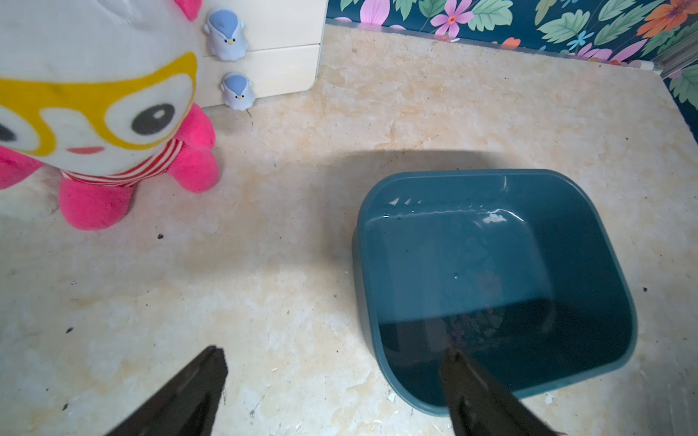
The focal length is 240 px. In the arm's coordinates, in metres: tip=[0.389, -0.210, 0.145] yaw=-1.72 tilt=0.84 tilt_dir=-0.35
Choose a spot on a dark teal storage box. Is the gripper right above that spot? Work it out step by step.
Dark teal storage box: at (488, 271)
Spot straight below the gripper: (306, 333)
Offset right in the image ≈ 0.195 m
Offset up in the image ≈ 0.055 m
Image right, in the arm's axes = (cos(yaw), sin(yaw)) = (cos(-1.72), sin(-1.72)) = (-0.149, -0.989)
Image up, in the arm's axes = (-sin(yaw), cos(yaw)) = (0.989, -0.149)
Move = offset right × image right + offset up × image up = 0.195 × (-0.149, -0.989) + 0.055 × (0.989, -0.149) = (0.025, -0.201) m
New position = tip + move = (0.389, -0.210) + (0.025, -0.201) = (0.414, -0.411) m
Length of the move = √(0.025² + (-0.201)²) = 0.203 m
Lined up (within 0.02 m)? 0.203 ≥ 0.02, so no
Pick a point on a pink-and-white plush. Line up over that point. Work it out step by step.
Pink-and-white plush: at (100, 114)
Spot straight below the gripper: (306, 333)
Offset right in the image ≈ -0.104 m
Offset up in the image ≈ 0.092 m
Image right, in the arm's axes = (cos(yaw), sin(yaw)) = (cos(-1.72), sin(-1.72)) = (-0.149, -0.989)
Image up, in the arm's axes = (-sin(yaw), cos(yaw)) = (0.989, -0.149)
Move = offset right × image right + offset up × image up = -0.104 × (-0.149, -0.989) + 0.092 × (0.989, -0.149) = (0.106, 0.089) m
New position = tip + move = (0.389, -0.210) + (0.106, 0.089) = (0.495, -0.121) m
Length of the move = √(0.106² + 0.089²) = 0.138 m
Lined up to begin with (within 0.02 m)? 0.138 ≥ 0.02, so no
